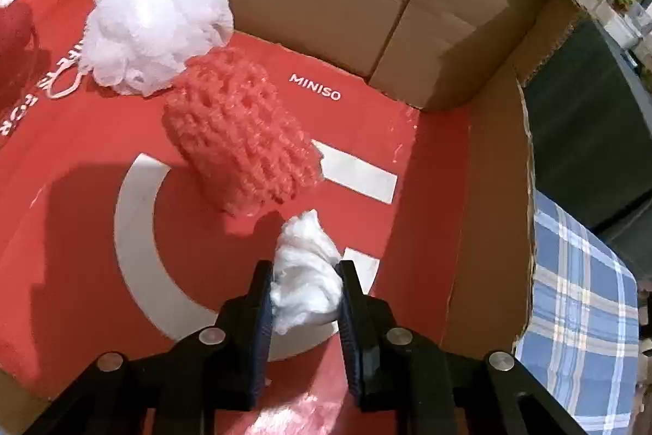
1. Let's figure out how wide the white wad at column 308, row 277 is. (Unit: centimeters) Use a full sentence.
Measured across, the white wad at column 308, row 277 comes to 2.1cm.
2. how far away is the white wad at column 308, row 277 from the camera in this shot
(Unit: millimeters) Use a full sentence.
From where the picture was taken, the white wad at column 308, row 277 is about 103mm away.
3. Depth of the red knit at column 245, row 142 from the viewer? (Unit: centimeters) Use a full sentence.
The estimated depth of the red knit at column 245, row 142 from the camera is 13.3cm.
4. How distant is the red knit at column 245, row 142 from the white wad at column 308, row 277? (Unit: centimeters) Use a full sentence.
The 3D distance between the white wad at column 308, row 277 and the red knit at column 245, row 142 comes to 6.0cm.
